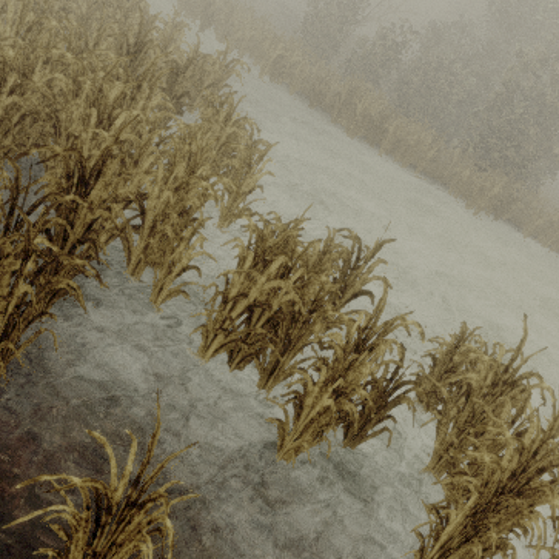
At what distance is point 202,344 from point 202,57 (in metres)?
8.11

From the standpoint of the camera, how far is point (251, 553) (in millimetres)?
3928

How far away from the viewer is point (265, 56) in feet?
65.4

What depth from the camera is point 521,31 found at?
874 inches

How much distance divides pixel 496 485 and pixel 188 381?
294 cm

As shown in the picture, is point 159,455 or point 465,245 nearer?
point 159,455

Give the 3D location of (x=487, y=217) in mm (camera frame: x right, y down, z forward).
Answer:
(8570, -2562, 19035)

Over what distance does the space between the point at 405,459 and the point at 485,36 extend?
2825cm

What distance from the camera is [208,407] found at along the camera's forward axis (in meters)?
4.92

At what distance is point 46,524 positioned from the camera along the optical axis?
3530 millimetres

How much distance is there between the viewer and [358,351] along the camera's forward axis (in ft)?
14.5

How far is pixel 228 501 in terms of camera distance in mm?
4202

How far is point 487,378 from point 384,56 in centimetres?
2415

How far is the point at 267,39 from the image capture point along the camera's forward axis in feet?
71.5

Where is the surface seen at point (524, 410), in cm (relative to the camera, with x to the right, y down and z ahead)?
(236, 125, 453)

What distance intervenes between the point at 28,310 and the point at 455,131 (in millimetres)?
25683

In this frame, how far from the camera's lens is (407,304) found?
8.96 meters

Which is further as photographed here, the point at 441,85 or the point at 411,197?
the point at 441,85

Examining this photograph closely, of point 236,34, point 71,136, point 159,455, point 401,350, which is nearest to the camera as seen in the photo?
point 159,455

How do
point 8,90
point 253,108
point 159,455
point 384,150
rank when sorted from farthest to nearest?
point 384,150, point 253,108, point 8,90, point 159,455

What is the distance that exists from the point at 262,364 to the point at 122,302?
5.46 ft
